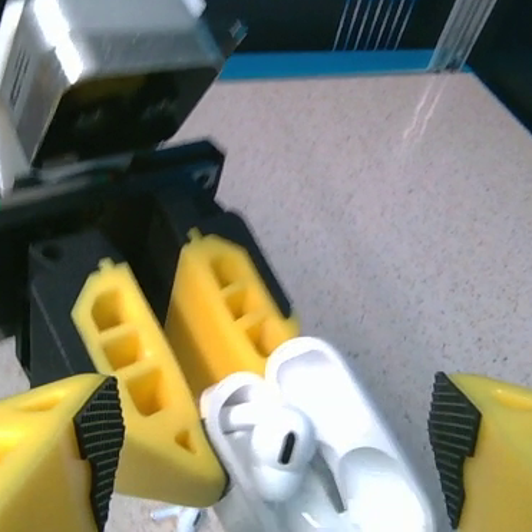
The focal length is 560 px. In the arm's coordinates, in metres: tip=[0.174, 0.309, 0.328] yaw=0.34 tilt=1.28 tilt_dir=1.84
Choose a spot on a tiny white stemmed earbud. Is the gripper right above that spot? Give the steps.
Tiny white stemmed earbud: at (268, 435)
Spot straight below the gripper: (220, 521)
Error right in the image ≈ 0.008 m
Error up in the image ≈ 0.013 m
Image right, in the arm's axes = (cos(yaw), sin(yaw)) = (cos(0.34), sin(0.34)) = (0.943, 0.333)
Image up, in the arm's axes = (-sin(yaw), cos(yaw)) = (-0.333, 0.943)
Move = error right * image right + error up * image up = 0.008 * (0.943, 0.333) + 0.013 * (-0.333, 0.943) = (0.003, 0.015) m
Target = tip + move = (0.174, 0.309) + (0.003, 0.015) = (0.177, 0.324) m
Length of the move = sqrt(0.003^2 + 0.015^2) = 0.015 m
Lined up (within 0.02 m)? 0.015 < 0.02, so yes
